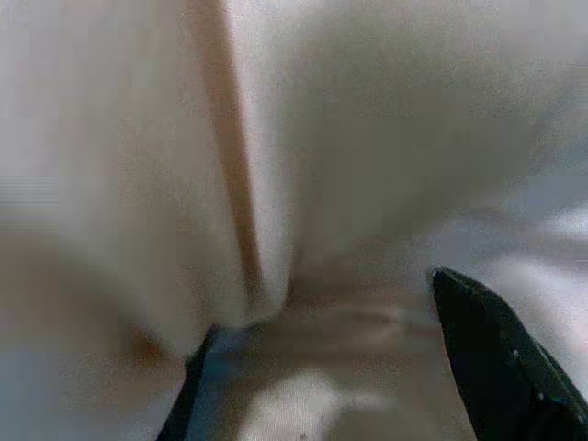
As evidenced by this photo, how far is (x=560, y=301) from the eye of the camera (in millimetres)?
99

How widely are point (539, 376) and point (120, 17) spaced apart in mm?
98

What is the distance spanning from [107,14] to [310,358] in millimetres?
85

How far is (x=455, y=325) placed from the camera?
8.1cm

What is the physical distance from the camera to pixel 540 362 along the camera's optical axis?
0.07 meters

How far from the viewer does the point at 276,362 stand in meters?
0.09

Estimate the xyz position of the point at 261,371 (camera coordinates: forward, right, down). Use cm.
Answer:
(8.9, -0.8, 3.7)

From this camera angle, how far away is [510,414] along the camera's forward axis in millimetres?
75

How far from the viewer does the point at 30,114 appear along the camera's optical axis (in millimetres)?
69

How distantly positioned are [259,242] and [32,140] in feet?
0.15

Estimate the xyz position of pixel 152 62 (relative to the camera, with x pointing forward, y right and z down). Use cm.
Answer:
(7.0, -2.7, -2.9)

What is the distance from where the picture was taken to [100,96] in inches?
2.77

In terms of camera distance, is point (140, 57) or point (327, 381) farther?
point (327, 381)

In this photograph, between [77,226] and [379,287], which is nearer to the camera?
[77,226]

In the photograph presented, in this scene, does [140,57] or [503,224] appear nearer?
[140,57]

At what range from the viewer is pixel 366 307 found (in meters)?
0.10

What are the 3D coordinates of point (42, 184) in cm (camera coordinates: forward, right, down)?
(7.1, -4.9, -0.6)

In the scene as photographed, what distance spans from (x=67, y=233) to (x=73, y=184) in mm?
10

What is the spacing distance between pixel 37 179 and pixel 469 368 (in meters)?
0.10

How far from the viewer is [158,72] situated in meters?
0.07
